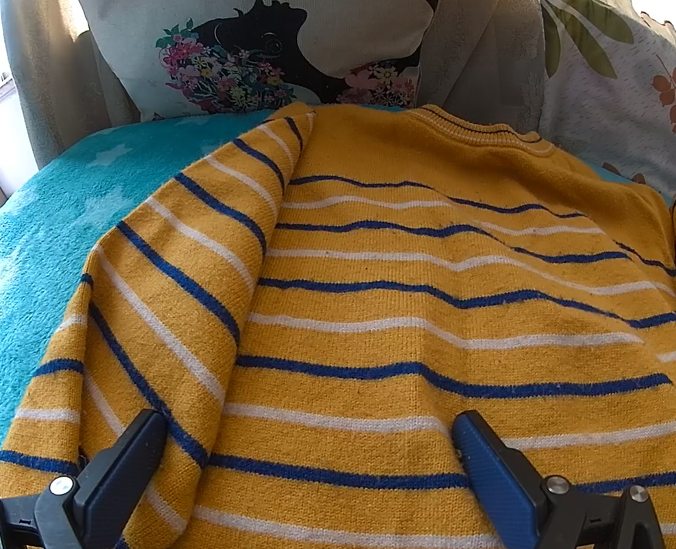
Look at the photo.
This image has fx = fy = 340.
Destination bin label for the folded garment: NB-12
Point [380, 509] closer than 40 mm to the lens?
No
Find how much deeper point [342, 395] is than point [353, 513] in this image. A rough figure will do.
About 29 mm
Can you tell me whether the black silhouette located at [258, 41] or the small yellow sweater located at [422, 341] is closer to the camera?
The small yellow sweater
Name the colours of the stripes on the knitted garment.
Dark blue and white
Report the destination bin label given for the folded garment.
The destination bin label is NB-12.
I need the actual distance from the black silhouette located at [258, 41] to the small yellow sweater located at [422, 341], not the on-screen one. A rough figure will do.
About 272 mm
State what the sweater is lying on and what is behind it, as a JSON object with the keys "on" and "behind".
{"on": "soft blanket-like cover", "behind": "printed cushions"}
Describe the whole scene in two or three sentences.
A striped knitted sweater is laid out on a soft turquoise surface with a pale star pattern, with one sleeve folded across it. Behind it are cushions, one printed with a dark figure and flowers and another with leaves. Two dark gripper fingers reach in from the bottom of the view.
